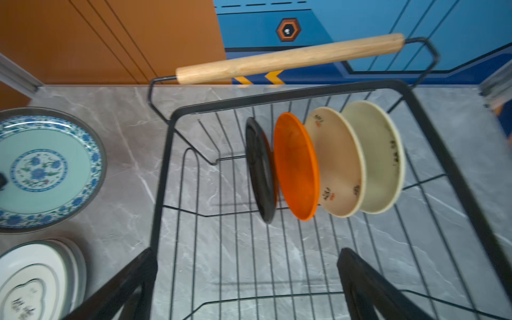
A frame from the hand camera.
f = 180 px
> To line up with the dish rack located at <239, 268>, should the gripper sidestep left or right?
[a] left [b] right
[a] left
> Would the cream plate located at <370, 121> have to shift to the right or to the left to be centred horizontally in the shot?
[a] right [b] left
[b] left
> To end up at the white plate located at <43, 267>, should the black plate located at <269, 196> be nudged left or right?
[a] right [b] left
[b] left
> Is the gripper's fingertip position past the white plate located at <43, 267> after moving 3in forward?
[a] No [b] Yes
[a] No
